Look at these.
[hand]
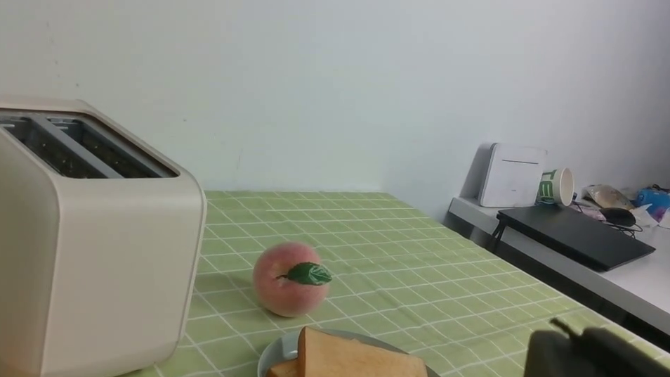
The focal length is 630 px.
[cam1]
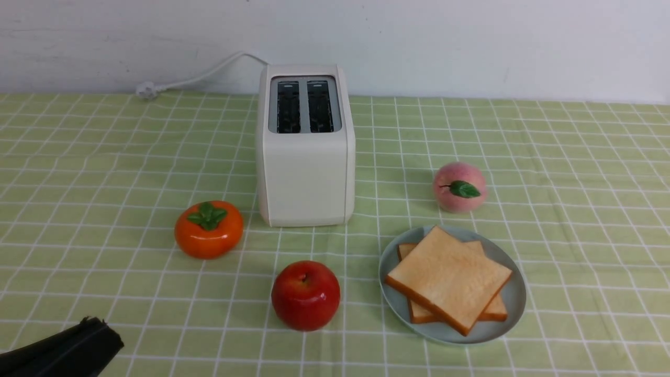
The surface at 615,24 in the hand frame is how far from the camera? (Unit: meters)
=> 1.46
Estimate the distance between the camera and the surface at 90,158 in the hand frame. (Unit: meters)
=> 0.47
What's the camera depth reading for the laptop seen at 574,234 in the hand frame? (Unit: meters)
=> 1.31
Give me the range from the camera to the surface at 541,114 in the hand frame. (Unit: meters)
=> 1.44
